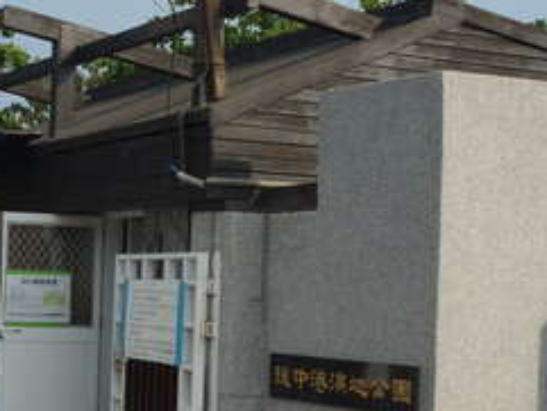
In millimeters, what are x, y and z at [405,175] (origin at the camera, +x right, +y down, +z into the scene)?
(862, -193, 9635)

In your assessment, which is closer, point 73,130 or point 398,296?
point 398,296

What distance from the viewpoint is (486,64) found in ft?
44.5

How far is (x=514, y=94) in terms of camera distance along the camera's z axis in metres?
9.59

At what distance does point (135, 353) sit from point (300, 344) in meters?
1.98

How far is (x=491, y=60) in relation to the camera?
1359cm

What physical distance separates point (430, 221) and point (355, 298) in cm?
94

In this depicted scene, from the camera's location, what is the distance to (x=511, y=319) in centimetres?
945

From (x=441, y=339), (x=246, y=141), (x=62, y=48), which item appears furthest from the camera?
(x=62, y=48)

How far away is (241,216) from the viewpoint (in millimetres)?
11091

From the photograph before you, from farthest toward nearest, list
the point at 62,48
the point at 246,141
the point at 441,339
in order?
the point at 62,48
the point at 246,141
the point at 441,339

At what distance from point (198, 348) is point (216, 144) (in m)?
1.70

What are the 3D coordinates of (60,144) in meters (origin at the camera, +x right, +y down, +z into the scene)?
(-2.06, -0.60, 13.79)

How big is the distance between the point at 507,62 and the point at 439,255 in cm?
484

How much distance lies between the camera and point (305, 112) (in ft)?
40.0

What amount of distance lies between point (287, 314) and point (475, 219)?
1.93m

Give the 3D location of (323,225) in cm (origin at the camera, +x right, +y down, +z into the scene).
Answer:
(36, 15, 1044)

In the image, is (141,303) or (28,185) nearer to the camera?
(141,303)

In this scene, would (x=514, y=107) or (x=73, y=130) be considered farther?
(x=73, y=130)

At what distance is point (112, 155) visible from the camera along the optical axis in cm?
1306

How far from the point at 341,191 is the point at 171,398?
241 cm

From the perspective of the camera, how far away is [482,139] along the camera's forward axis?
31.0 ft

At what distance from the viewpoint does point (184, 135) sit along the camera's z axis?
11936mm
